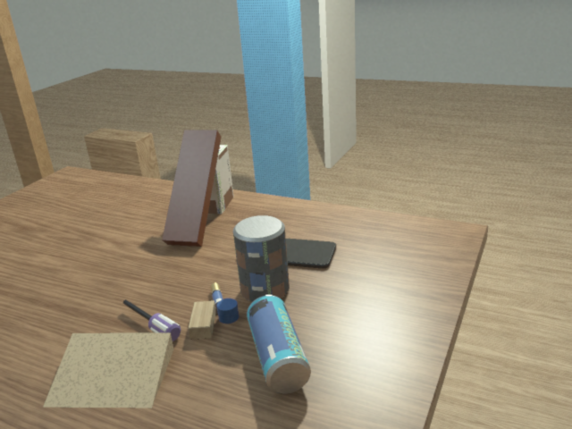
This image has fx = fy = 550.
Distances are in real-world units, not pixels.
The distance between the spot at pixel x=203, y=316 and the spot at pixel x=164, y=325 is 5.3 cm.
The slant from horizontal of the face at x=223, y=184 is 90°.
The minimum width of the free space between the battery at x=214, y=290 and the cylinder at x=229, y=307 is 0.9 cm.
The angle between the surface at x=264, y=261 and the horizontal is 90°.
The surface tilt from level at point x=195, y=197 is 42°.
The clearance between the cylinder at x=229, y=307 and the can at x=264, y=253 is 2.8 cm.
